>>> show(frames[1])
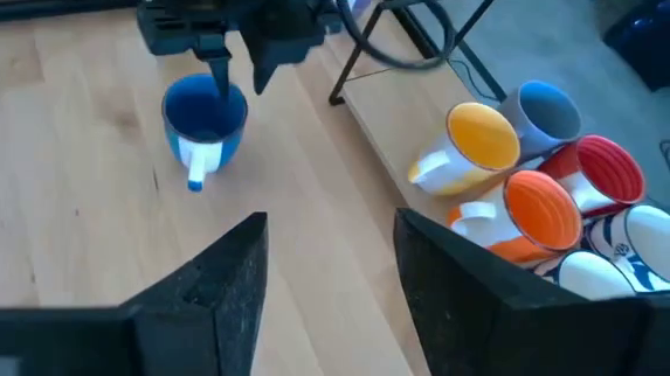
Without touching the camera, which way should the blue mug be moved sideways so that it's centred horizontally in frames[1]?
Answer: right
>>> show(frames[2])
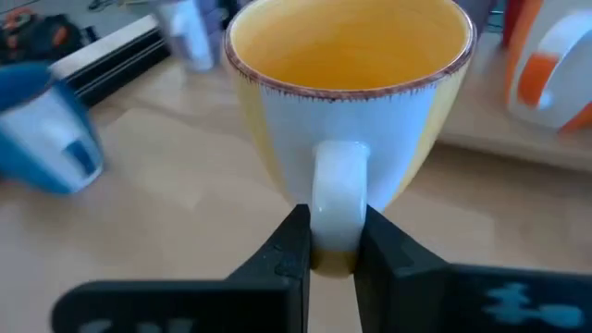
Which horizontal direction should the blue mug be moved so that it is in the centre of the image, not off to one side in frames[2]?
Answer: right
